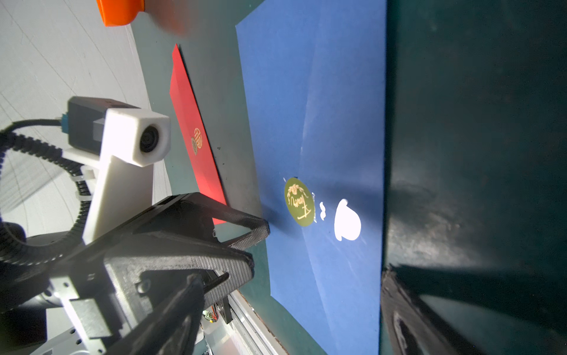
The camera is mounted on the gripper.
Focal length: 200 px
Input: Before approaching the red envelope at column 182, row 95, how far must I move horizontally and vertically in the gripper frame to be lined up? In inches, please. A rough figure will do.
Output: Left: 6in, up: 2in
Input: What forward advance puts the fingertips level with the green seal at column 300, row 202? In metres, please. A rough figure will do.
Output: 0.05m
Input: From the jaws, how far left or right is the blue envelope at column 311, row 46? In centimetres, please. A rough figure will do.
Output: Right: 1cm
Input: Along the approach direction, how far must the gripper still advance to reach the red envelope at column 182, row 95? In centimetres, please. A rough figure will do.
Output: 24cm
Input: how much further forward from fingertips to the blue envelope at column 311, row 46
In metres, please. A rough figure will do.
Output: 0.05m
